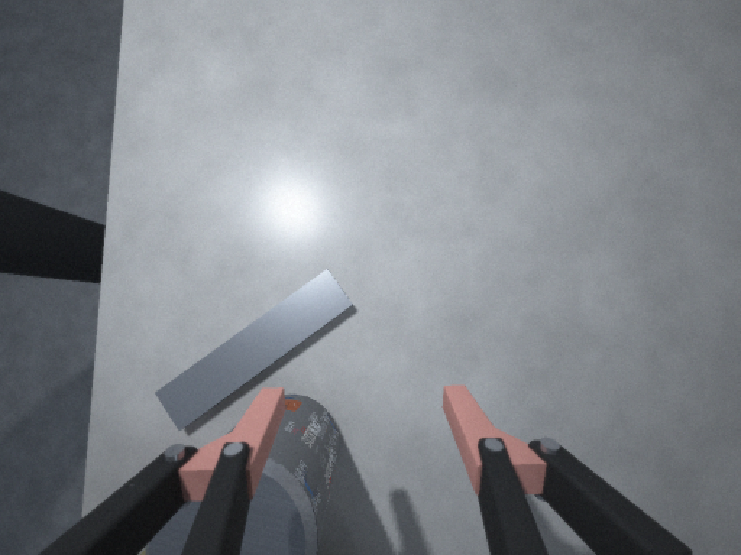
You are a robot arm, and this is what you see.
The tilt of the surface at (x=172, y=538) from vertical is 90°.
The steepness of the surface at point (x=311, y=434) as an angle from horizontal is 90°.
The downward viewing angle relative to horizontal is 84°.
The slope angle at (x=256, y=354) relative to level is 0°.
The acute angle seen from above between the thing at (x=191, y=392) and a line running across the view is 36°.
